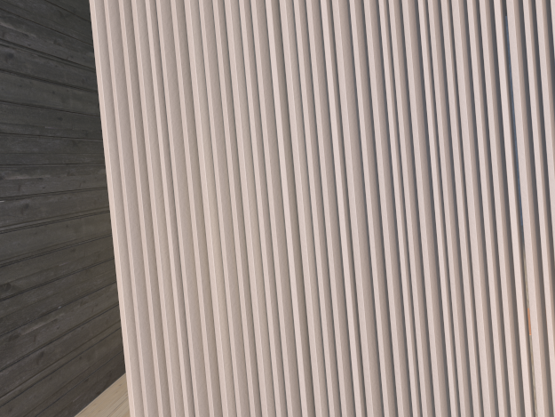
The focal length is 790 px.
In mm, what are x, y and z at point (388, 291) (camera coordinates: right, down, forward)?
(244, 182, 1722)

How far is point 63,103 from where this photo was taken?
3822mm

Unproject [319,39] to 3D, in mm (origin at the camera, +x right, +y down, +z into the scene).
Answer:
(92, -370, 1720)

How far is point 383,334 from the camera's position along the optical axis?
173cm

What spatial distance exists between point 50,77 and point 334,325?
7.95 feet

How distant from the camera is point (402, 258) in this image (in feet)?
5.60

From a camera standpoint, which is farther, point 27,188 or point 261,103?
point 27,188

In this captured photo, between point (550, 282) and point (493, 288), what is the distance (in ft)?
0.41

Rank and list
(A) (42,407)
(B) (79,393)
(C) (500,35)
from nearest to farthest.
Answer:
(C) (500,35) → (A) (42,407) → (B) (79,393)

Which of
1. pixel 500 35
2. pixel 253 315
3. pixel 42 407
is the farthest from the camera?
pixel 42 407

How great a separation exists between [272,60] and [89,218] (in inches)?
99.2

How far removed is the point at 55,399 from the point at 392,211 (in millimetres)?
2283

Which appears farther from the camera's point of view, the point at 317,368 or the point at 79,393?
the point at 79,393

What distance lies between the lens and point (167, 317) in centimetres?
179

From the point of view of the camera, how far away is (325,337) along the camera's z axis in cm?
174

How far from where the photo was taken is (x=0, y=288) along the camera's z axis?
121 inches

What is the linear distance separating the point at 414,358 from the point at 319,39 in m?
0.73

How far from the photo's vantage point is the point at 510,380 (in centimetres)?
170

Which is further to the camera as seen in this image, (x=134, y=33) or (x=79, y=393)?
(x=79, y=393)

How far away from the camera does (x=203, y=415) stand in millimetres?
1800

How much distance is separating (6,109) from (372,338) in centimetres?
209

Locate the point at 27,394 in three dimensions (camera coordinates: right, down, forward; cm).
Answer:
(-98, 73, 323)

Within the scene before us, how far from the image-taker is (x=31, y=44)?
3.52 m
